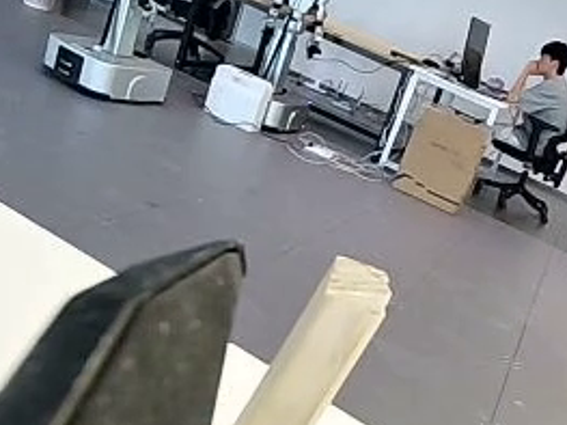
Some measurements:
Query: How far away from the viewer does the point at (3, 253) sit (centimeters)? Tell me briefly.
Result: Estimated at 51.6 cm.
Query: If you measured straight from the point at (130, 413) to the point at (158, 398) with a ruler, what would you get (centimeters)? Tell me briefly.
Result: I get 0.6 cm.
Query: Guess how far the point at (130, 413) is from the lens. Answer in centimeters. Tell me briefly.
Result: 7.2 cm or so.
Query: Camera distance of the point at (57, 346) (centimeters)? Tell me briefly.
Result: The camera is 7.2 cm from the point at (57, 346).
Query: If you stretched a string from the point at (134, 294) straight to the point at (3, 253), how long would it be (centimeters)? Tell me briefly.
Result: Just about 47.3 cm.
